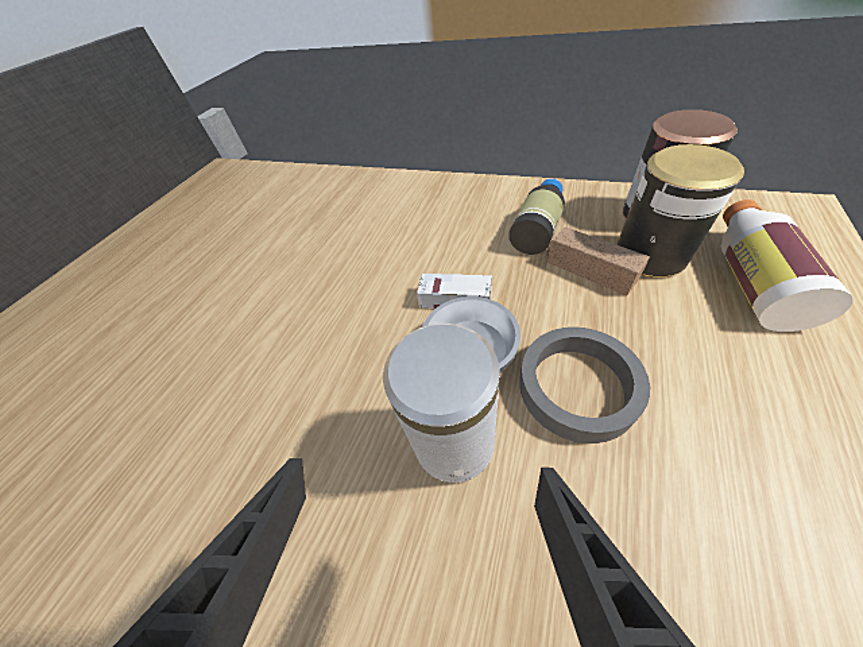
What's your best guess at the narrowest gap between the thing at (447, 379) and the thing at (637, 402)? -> 0.036 m
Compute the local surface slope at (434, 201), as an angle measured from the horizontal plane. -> 0 degrees
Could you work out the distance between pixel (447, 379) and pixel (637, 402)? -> 0.172 m
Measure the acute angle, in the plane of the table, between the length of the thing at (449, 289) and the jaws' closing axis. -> 8 degrees
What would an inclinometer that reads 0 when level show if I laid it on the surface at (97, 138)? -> 90 degrees
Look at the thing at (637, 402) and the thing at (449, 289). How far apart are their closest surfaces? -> 0.066 m
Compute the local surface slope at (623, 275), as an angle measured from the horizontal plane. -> 89 degrees
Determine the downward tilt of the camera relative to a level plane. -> 51 degrees
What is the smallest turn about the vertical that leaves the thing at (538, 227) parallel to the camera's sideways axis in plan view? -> 65 degrees
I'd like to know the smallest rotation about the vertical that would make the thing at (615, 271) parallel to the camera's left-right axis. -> 42 degrees
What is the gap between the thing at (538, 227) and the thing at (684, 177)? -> 0.069 m
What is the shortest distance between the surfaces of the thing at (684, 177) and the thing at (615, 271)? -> 0.006 m
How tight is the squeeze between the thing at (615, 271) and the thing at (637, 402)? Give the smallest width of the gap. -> 0.078 m
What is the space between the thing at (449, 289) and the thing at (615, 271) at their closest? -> 0.079 m
